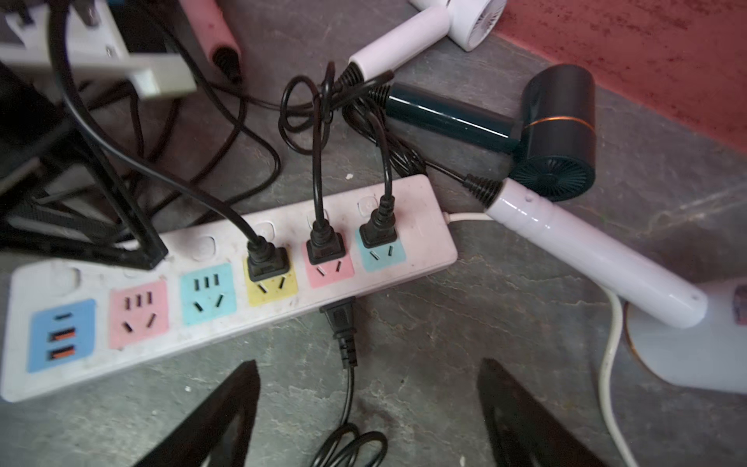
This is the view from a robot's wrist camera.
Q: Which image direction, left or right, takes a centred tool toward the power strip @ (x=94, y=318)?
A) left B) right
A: A
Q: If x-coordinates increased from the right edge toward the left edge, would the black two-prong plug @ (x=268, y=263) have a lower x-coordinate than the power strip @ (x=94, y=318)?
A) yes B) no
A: A
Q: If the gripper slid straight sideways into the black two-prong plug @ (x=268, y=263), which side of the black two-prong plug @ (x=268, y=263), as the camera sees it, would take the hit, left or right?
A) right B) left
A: A
